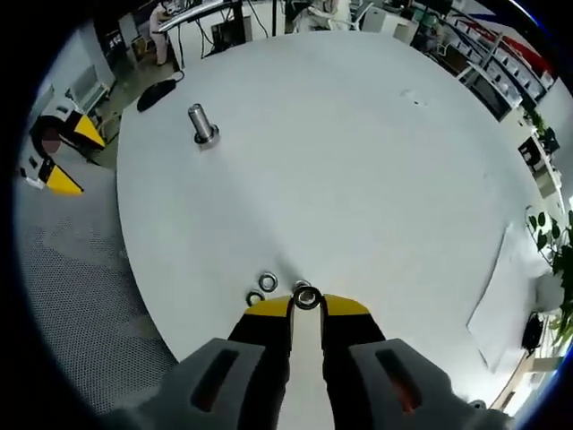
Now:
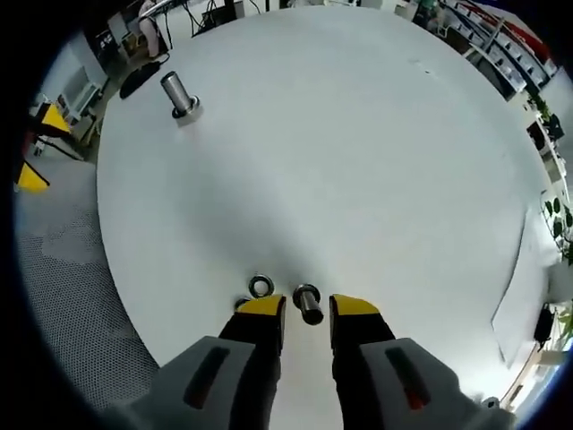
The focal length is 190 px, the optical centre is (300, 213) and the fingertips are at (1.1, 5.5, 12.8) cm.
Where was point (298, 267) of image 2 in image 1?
[298, 268]
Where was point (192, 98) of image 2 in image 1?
[212, 127]
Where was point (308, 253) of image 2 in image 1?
[305, 257]
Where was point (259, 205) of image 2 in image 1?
[267, 219]
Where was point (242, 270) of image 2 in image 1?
[253, 269]
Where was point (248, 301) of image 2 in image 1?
[258, 295]
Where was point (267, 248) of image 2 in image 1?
[273, 252]
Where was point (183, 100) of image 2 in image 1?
[205, 129]
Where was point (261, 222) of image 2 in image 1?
[269, 232]
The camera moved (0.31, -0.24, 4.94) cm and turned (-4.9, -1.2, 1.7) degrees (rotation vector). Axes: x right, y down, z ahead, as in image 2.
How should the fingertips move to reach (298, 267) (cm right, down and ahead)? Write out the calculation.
Same point in image 1: (298, 268)
Lens distortion: small
Without the rotation = (298, 268) rotated by (4.9, 1.2, -1.7) degrees = (303, 251)
Disparity in y = 251 - 267 = -16 px
Pixels from centre = 251 - 213 = 38 px
Depth = (focal length × move down - pixels from centre × move ahead) / disparity = (190 × (-0.24) - 38 × 4.94) / (-16) = (-45.6 - 187.72) / (-16) = -233.32 / (-16) = 14.6 cm
Right of the camera ≈ -0.2 cm
Down from the camera ≈ 4.3 cm
From the fingertips = (right, down, depth) - fingertips = (-0.2, 4.3, 14.6) - (1.1, 5.5, 12.8) = (-1.3, -1.2, 1.8) cm
Is that point where the fingertips would close? no
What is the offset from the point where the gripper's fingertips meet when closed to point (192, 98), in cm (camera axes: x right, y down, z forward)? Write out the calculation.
Same point in image 1: (212, 127)
Lens distortion: too large to triangulate
Depth by eye ≈ 16.1 cm
Right of the camera ≈ -12.4 cm
Down from the camera ≈ -13.1 cm
From the fingertips = (right, down, depth) - fingertips = (-12.4, -13.1, 16.1) - (1.1, 5.5, 12.8) = (-13.5, -18.6, 3.3) cm
Is that point where the fingertips would close? no
